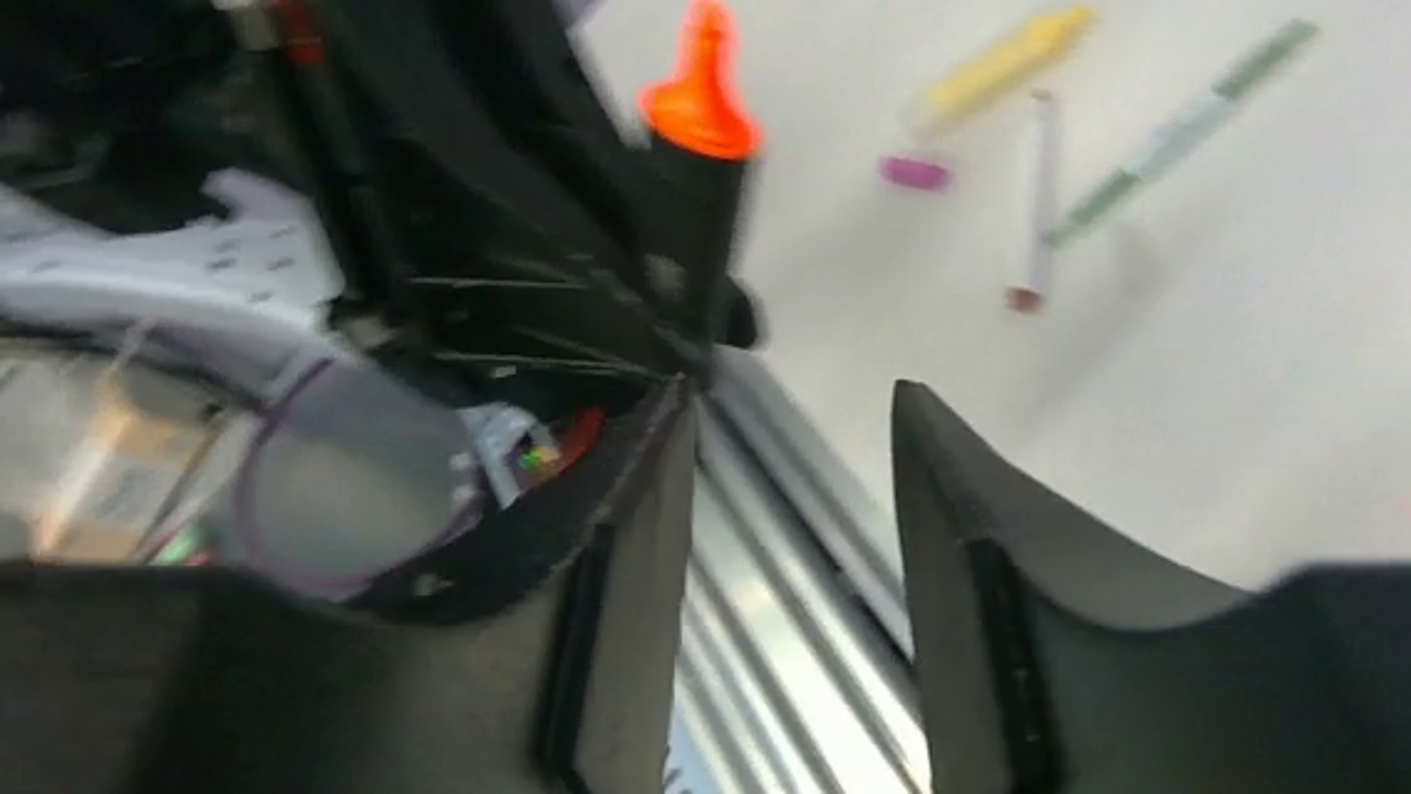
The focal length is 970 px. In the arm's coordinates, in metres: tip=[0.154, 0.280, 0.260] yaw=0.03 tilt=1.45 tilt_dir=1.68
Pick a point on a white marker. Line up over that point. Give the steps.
White marker: at (1027, 291)
Where the gripper would land: (1219, 652)
Gap right in the picture: about -0.043 m
Gap up in the picture: about 0.151 m
Picture right, in the arm's axes = (cos(yaw), sin(yaw)) = (cos(0.03), sin(0.03)) = (1.000, 0.030)
Picture up, in the arm's axes = (-sin(yaw), cos(yaw)) = (-0.030, 1.000)
Move = gap right * picture right + gap up * picture up = -0.043 * (1.000, 0.030) + 0.151 * (-0.030, 1.000) = (-0.048, 0.150) m
New position = tip + move = (0.154, 0.280) + (-0.048, 0.150) = (0.106, 0.430) m
Distance to move = sqrt((-0.048)^2 + 0.150^2) = 0.157 m
Lined up before moving (within 0.02 m)? 0.157 >= 0.02, so no
